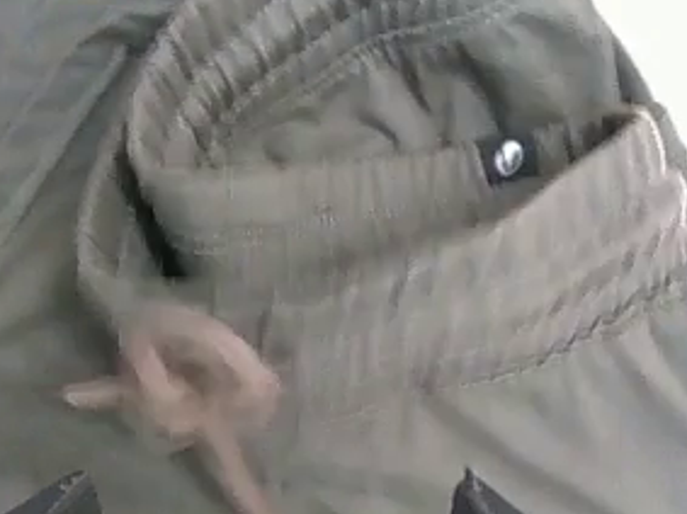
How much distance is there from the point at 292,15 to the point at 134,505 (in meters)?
0.153

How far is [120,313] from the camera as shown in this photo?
0.265 meters

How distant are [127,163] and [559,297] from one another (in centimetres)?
12.4

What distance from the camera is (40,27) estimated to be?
0.934 feet

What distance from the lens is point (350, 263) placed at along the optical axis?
27.9 centimetres

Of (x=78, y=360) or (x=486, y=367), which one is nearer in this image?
(x=486, y=367)

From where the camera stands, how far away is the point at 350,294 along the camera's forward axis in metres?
0.253

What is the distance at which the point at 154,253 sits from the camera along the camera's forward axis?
278mm

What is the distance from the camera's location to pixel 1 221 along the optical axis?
0.285m

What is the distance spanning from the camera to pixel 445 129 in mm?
307

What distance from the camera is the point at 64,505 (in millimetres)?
125

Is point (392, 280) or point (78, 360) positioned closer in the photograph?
point (392, 280)

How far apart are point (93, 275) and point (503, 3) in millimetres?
137

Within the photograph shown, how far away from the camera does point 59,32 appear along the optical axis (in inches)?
11.25

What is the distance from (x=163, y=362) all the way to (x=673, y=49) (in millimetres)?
200

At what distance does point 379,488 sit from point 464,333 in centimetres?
5.6

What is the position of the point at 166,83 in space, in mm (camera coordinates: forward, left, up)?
(267, 49, 47)

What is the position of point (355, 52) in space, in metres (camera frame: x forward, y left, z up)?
(0.290, -0.003, 0.059)

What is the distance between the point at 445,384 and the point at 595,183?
0.066m

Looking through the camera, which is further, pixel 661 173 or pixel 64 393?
pixel 64 393

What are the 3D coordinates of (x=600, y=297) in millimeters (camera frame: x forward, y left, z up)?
(260, -69, -11)
